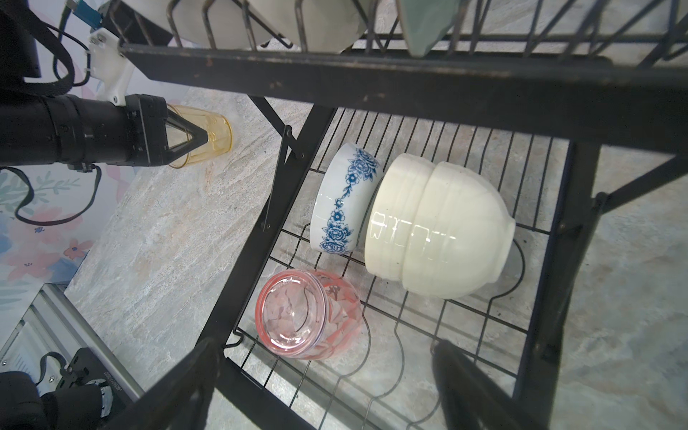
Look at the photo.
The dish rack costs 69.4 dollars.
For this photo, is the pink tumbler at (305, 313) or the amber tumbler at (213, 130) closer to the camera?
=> The pink tumbler is nearer the lens.
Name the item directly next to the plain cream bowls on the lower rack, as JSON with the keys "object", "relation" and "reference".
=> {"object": "white bowl with blue floral pattern", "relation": "next to", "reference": "plain cream bowls"}
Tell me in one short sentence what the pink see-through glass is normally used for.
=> It is normally used for holding drinks.
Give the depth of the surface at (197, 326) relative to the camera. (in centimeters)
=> Roughly 34.5 centimetres from the viewpoint.
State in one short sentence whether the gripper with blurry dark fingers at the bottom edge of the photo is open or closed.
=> The gripper is open, with its two fingers spread apart.
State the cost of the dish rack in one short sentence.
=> The dish rack costs 69.4 dollars.
